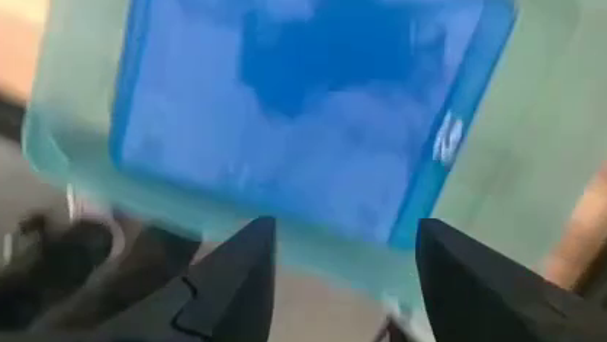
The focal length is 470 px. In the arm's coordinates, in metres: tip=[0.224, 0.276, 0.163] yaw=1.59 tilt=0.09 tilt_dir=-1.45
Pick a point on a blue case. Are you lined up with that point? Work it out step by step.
Blue case: pixel (310, 57)
Spot straight below the gripper: (349, 87)
Error right in the picture ≈ -0.021 m
Error up in the picture ≈ 0.015 m
Picture right, in the arm's axes = (cos(yaw), sin(yaw)) = (cos(1.59), sin(1.59)) = (-0.019, 1.000)
Picture up, in the arm's axes = (-sin(yaw), cos(yaw)) = (-1.000, -0.019)
Move = error right · picture right + error up · picture up = -0.021 · (-0.019, 1.000) + 0.015 · (-1.000, -0.019) = (-0.015, -0.021) m
New position = tip + move = (0.224, 0.276) + (-0.015, -0.021) = (0.209, 0.255) m
Length of the move = √((-0.015)² + (-0.021)²) = 0.026 m
Lined up (within 0.02 m)? 0.026 ≥ 0.02, so no
